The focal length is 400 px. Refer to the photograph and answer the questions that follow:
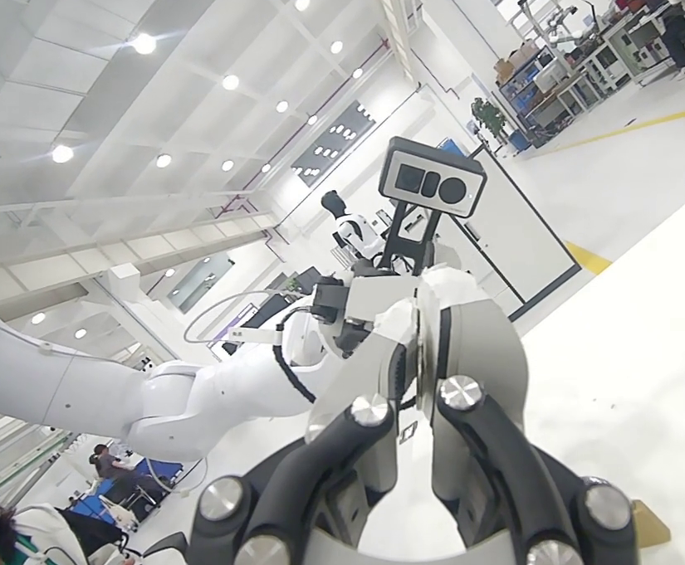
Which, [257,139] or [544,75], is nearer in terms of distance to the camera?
[544,75]

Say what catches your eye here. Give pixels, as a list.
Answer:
- thin silvery key (428,361)

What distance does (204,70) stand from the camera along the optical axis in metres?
4.488

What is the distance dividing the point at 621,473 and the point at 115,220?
6.193 metres

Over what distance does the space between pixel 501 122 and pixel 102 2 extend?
15.970ft

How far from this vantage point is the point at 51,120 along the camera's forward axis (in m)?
3.704

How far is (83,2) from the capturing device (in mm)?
3029

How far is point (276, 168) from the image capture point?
6.433 meters

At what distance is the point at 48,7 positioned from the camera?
2893 mm

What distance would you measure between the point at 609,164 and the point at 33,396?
13.229 ft

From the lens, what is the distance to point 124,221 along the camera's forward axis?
5.650 meters

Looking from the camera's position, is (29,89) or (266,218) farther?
(266,218)

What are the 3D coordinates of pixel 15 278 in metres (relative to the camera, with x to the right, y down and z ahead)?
(-3.574, -0.057, 4.572)

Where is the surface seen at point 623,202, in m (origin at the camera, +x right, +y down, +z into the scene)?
(1.869, -0.545, 2.372)

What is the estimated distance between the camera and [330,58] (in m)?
5.760

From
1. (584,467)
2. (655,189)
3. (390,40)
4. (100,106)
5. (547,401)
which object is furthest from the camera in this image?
(390,40)

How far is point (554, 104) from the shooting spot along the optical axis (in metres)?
5.341

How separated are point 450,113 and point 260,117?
279.9cm
